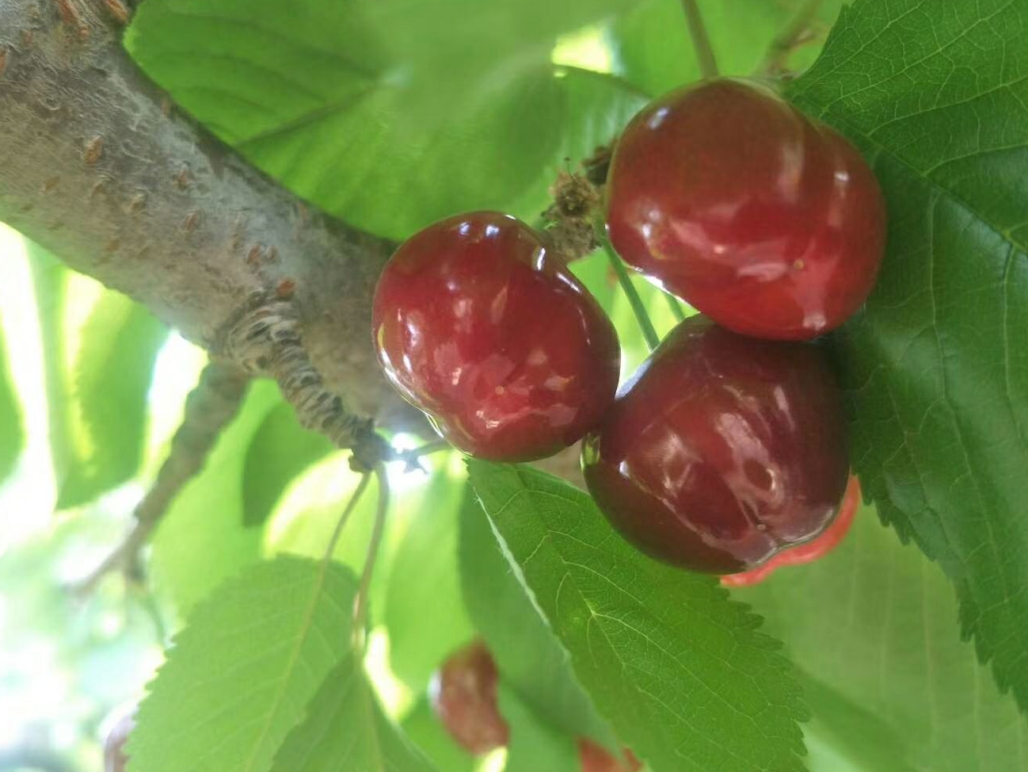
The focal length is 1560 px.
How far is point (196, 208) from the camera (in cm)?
15.9
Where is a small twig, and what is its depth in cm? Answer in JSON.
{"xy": [179, 463], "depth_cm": 20.1}
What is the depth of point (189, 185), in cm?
15.8
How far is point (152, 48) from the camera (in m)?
0.17
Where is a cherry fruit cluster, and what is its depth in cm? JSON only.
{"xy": [713, 374], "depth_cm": 13.4}
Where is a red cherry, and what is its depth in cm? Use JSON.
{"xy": [748, 209], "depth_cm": 12.4}
